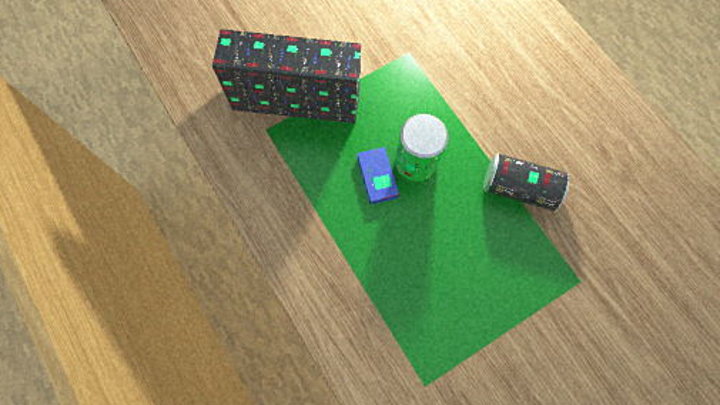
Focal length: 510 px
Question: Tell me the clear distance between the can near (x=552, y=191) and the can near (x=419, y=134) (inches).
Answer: 3.3 inches

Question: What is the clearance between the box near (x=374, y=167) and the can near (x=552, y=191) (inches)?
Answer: 5.6 inches

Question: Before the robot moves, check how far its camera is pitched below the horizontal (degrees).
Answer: 72°

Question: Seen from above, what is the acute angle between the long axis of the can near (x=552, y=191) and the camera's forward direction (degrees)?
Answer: 76°

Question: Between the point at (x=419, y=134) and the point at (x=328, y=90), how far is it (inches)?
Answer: 6.4 inches

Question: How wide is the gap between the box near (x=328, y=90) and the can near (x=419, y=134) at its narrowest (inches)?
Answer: 3.6 inches

